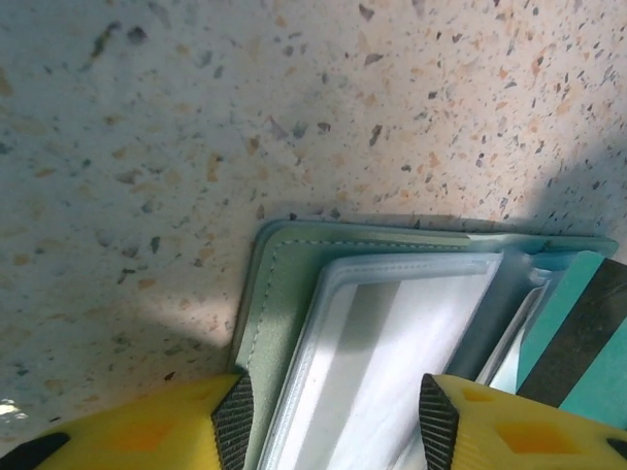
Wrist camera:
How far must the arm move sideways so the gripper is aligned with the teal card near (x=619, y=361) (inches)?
right by 3.2in

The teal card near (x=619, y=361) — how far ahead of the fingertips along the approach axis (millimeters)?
20mm

